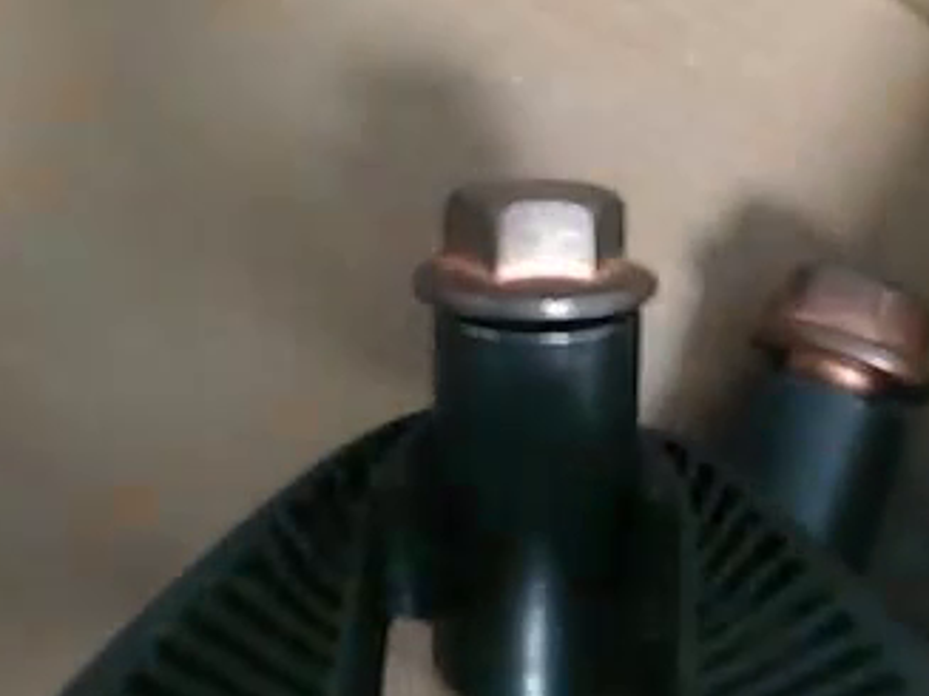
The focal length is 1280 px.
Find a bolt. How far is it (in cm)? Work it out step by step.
Position in the image: (532, 248)
Edges: (535, 180), (535, 322)
Span in the image = 322 - 180 = 142 px
True span: about 1.3 cm
Distance from the camera = focal length * true span / span in the image = 1280 * 1.3 / 142 = 11.7 cm
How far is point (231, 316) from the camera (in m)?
0.15
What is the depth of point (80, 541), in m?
0.14
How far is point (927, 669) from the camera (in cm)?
9.3
